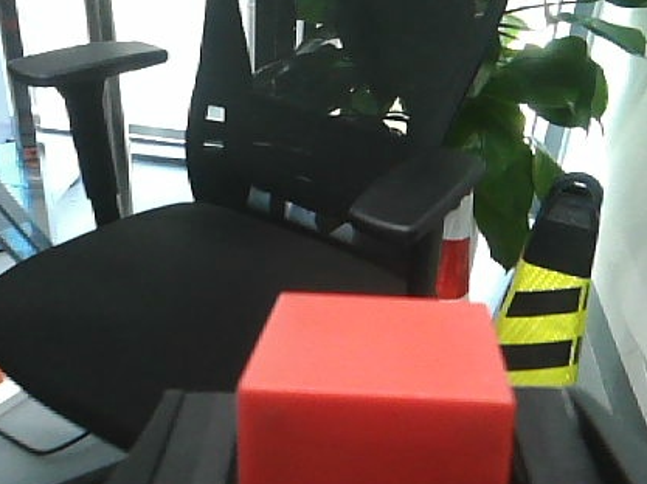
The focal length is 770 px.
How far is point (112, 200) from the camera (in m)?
1.185
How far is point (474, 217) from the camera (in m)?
1.458
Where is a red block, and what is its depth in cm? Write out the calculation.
Pixel: (376, 404)
Endpoints: (237, 449), (509, 466)
Span in the image = √((509 − 237)² + (466 − 449)²) = 273 px
Real span ≈ 3.0 cm
Depth = focal length × real span ÷ span in the image = 770 × 3.0 ÷ 273 = 8.5 cm
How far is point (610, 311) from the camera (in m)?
1.631
